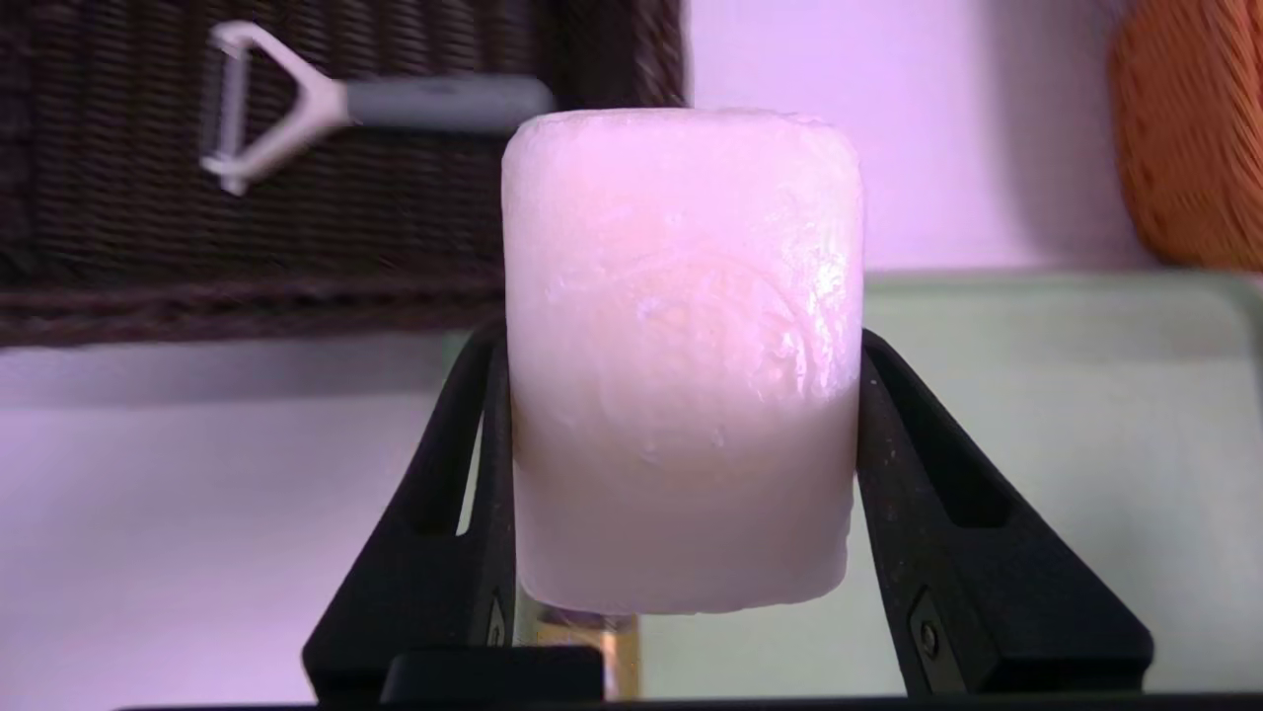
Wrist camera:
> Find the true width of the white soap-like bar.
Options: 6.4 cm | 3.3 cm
6.4 cm
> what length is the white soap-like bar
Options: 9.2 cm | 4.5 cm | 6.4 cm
9.2 cm
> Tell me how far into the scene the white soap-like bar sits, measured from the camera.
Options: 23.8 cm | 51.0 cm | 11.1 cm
11.1 cm
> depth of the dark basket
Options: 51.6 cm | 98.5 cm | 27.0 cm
27.0 cm
